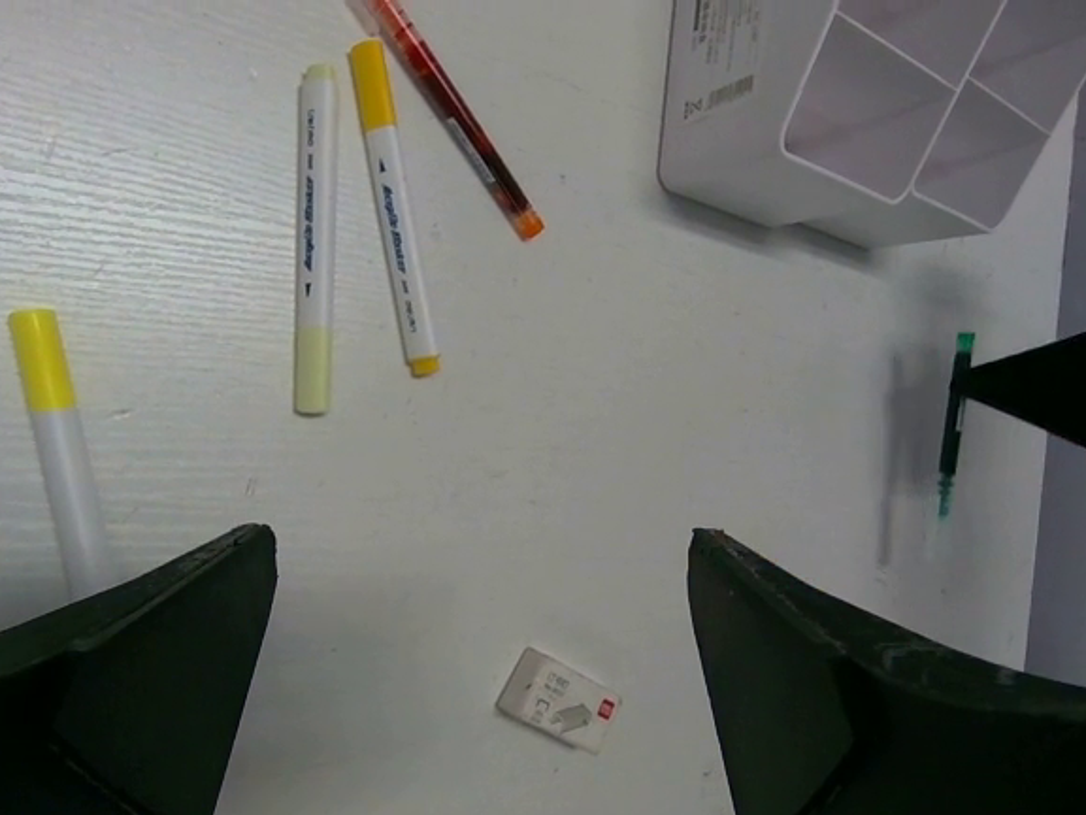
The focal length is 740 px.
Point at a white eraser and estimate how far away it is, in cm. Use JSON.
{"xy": [562, 698], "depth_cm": 33.1}
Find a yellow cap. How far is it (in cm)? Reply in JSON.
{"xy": [42, 361], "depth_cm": 22.2}
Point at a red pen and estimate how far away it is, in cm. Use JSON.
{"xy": [455, 117], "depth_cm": 29.0}
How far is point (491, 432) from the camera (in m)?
0.318
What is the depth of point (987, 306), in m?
0.540
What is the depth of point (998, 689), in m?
0.068
